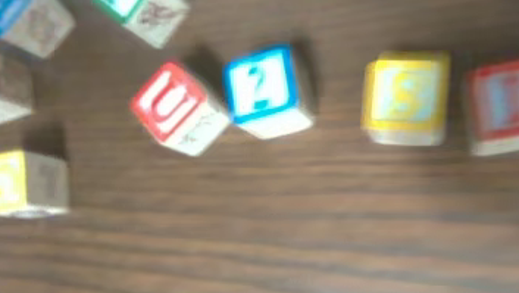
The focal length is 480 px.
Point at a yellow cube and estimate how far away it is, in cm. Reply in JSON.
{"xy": [21, 177], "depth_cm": 24.3}
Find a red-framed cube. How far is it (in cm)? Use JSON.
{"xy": [518, 103], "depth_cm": 18.7}
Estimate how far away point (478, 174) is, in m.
0.22
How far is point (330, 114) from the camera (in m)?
0.24
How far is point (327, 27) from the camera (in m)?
0.24
